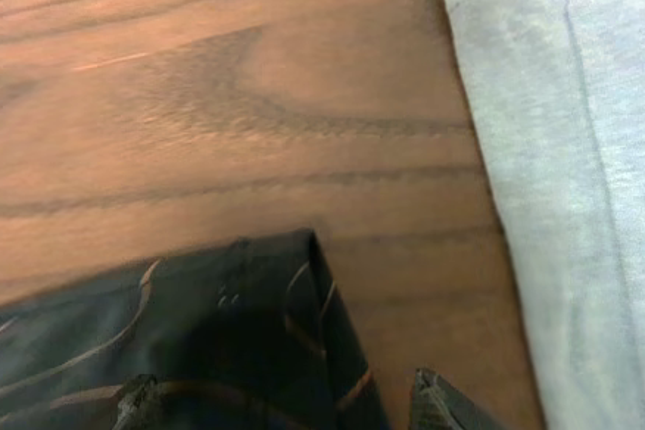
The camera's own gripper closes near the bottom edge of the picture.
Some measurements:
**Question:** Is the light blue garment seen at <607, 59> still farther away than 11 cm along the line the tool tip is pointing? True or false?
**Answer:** False

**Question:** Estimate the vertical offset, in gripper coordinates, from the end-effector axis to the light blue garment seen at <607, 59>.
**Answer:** Up: 6.2 cm

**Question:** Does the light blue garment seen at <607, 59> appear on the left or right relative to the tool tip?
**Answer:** right

